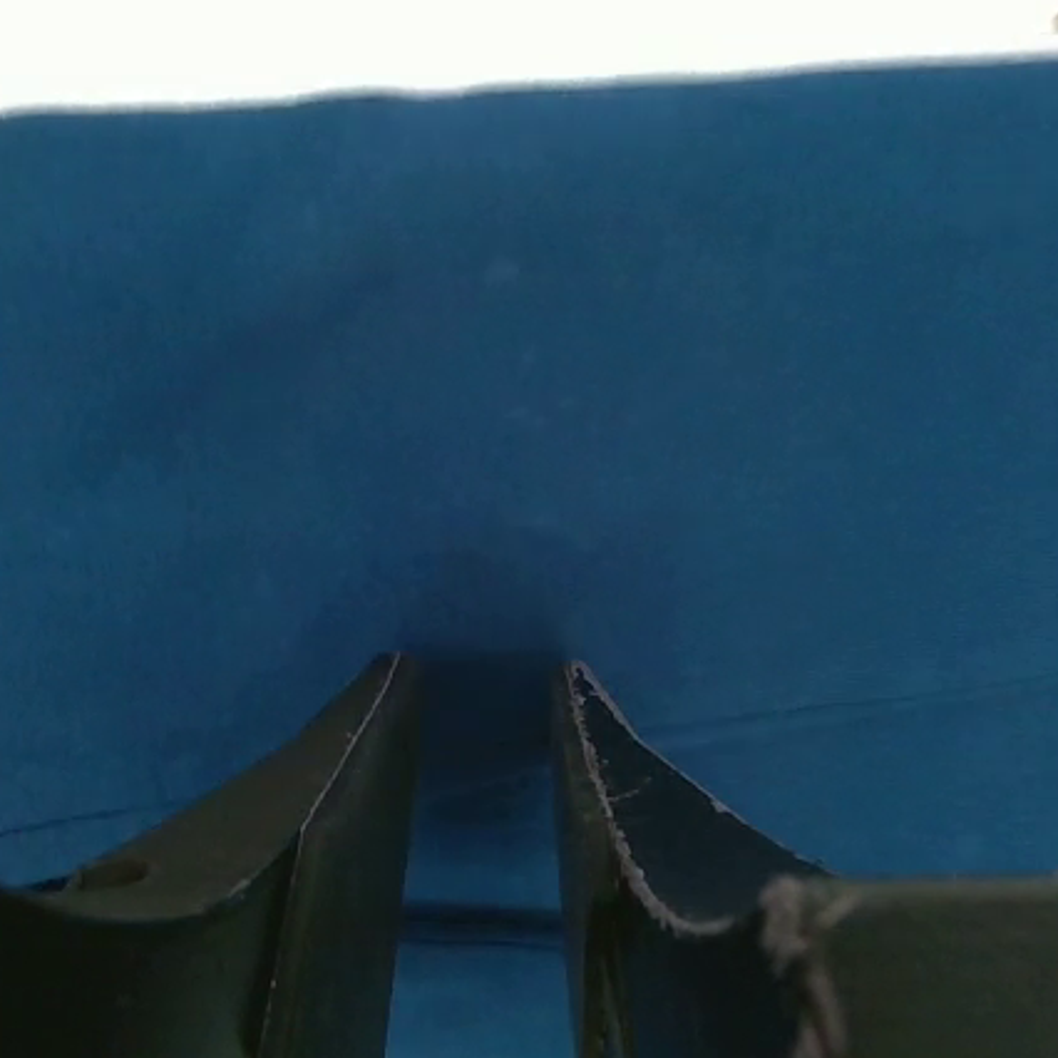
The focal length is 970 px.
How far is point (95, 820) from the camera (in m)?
0.151
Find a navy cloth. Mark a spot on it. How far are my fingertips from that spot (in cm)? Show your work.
Where the fingertips would meet: pixel (481, 680), depth ≈ 14.8 cm
Navy cloth: pixel (863, 411), depth ≈ 14.3 cm
Forward = object depth - fingertip depth = 14.3 - 14.8 = -0.5 cm
Right of the fingertips ≈ 5.7 cm
Down from the fingertips ≈ -4.1 cm
Distance = sqrt(forward^2 + right^2 + down^2) = sqrt((-0.5)^2 + 5.7^2 + (-4.1)^2) = 7.0 cm
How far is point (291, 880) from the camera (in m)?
0.074
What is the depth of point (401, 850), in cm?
13.3
